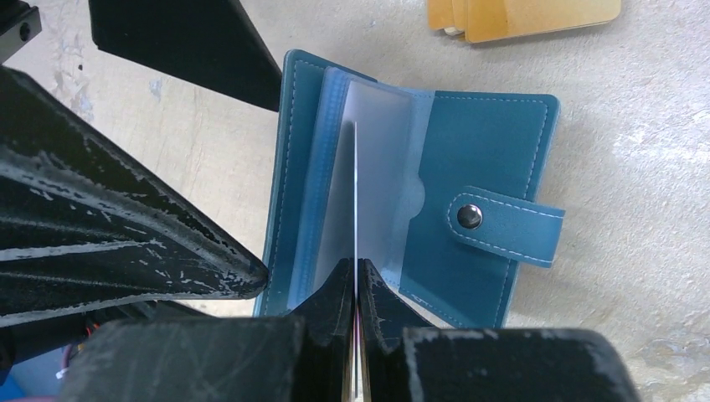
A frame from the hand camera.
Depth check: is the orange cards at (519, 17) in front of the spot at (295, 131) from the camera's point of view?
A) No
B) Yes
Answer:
A) No
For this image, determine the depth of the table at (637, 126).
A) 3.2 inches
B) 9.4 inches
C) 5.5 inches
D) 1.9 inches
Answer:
C) 5.5 inches
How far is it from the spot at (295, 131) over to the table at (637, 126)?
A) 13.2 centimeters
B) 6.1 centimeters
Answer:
A) 13.2 centimeters
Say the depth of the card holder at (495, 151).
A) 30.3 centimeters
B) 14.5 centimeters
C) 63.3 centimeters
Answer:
B) 14.5 centimeters
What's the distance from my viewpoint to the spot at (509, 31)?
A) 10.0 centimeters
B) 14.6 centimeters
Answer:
B) 14.6 centimeters
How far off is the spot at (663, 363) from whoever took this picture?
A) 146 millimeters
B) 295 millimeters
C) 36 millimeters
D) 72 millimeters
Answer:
A) 146 millimeters
